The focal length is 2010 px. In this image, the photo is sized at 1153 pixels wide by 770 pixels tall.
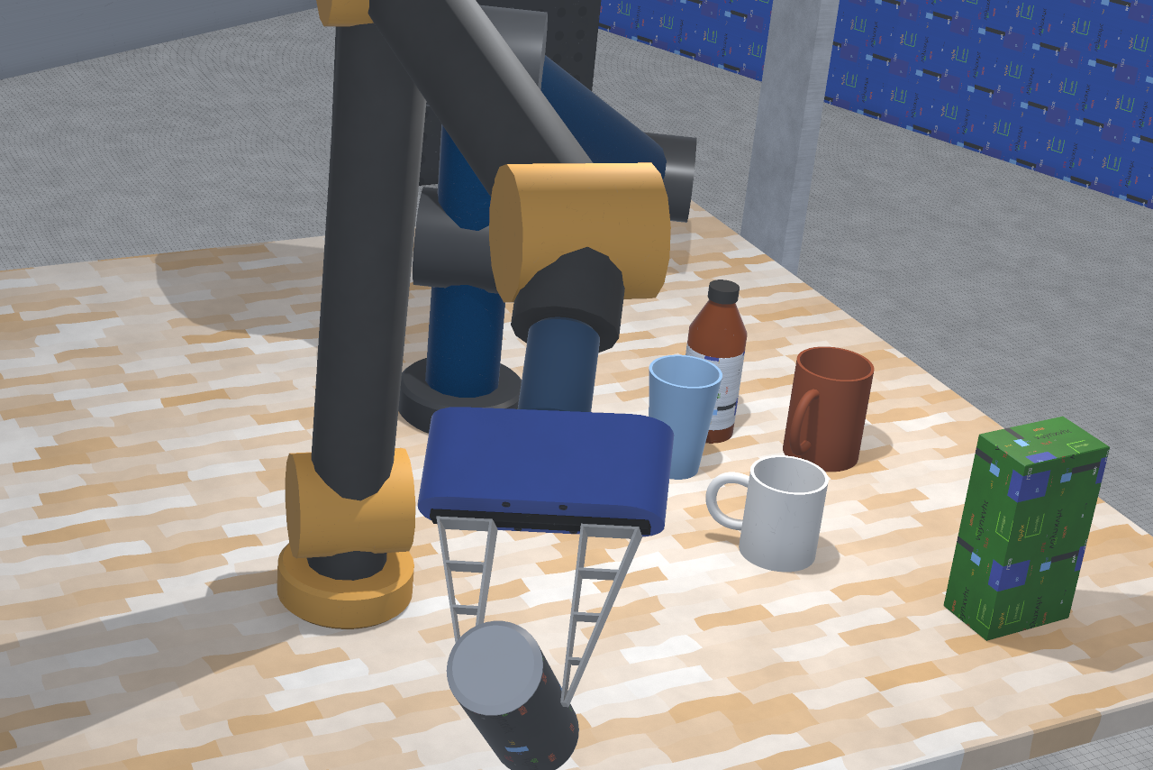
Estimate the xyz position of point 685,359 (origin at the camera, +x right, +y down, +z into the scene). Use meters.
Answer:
(0.106, -0.025, 1.945)

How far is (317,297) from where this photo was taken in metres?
2.23

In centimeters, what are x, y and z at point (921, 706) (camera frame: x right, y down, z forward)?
(28.2, 26.2, 164.1)

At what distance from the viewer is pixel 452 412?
1200mm

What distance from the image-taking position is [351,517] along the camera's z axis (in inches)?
64.06

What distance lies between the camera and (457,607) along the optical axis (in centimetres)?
116.6

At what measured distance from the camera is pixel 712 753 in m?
1.56

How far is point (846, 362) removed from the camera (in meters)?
2.00

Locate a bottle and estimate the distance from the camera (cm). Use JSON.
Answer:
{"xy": [721, 350], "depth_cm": 196.6}

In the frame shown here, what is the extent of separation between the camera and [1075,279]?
477.6 cm

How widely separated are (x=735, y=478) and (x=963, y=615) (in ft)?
0.77

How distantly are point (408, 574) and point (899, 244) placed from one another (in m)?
3.35

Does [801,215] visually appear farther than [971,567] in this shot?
Yes

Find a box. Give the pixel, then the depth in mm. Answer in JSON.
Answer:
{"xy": [1025, 527], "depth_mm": 1693}

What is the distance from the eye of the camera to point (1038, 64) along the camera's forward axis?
533.3cm

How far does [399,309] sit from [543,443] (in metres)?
0.39

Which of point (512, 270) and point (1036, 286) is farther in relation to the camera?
point (1036, 286)

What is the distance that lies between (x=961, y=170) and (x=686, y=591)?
380.9cm

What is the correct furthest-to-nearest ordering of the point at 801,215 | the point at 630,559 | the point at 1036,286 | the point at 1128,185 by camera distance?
the point at 1128,185 → the point at 1036,286 → the point at 801,215 → the point at 630,559
